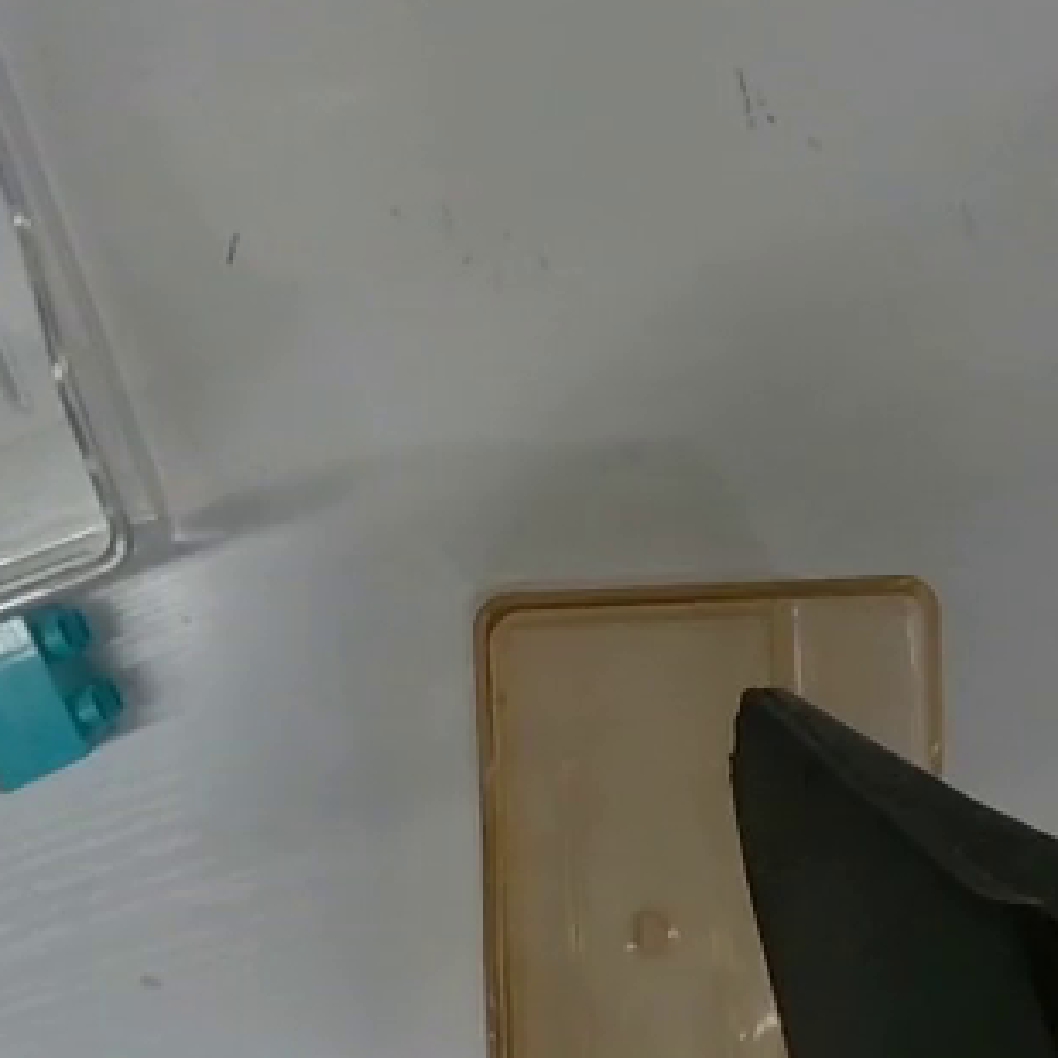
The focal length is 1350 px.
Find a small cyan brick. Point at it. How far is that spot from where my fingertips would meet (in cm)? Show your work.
Where the fingertips would meet: pixel (343, 718), depth ~ 14.9 cm
Small cyan brick: pixel (42, 703), depth ~ 26.1 cm
Ahead = object depth - fingertip depth = 26.1 - 14.9 = 11.2 cm
Right of the fingertips ~ -6.3 cm
Down from the fingertips ~ 1.2 cm
Straight-line distance = sqrt(ahead**2 + right**2 + down**2) = sqrt(11.2**2 + (-6.3)**2 + 1.2**2) = 12.9 cm
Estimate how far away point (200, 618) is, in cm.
29.1
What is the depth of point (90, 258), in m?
0.289
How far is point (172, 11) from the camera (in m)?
0.288
